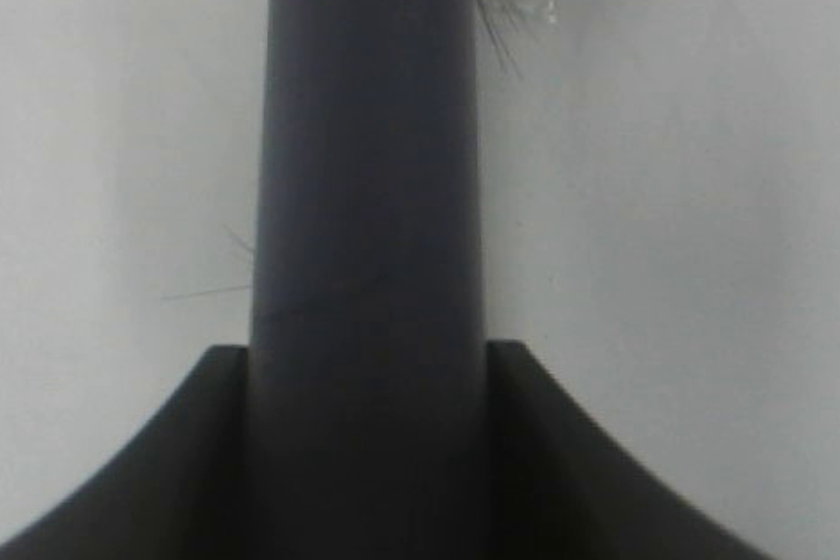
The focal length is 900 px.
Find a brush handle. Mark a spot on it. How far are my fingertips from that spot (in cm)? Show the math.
Where the fingertips would meet: pixel (362, 408), depth ≈ 12.0 cm
Brush handle: pixel (367, 456), depth ≈ 9.6 cm
Forward = object depth - fingertip depth = 9.6 - 12.0 = -2.4 cm
Right of the fingertips ≈ 0.0 cm
Down from the fingertips ≈ -0.1 cm
Total distance = √(forward² + right² + down²) = √((-2.4)² + 0.0² + (-0.1)²) = 2.4 cm
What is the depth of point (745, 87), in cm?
24.6
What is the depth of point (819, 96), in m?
0.248
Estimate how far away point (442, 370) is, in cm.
10.0
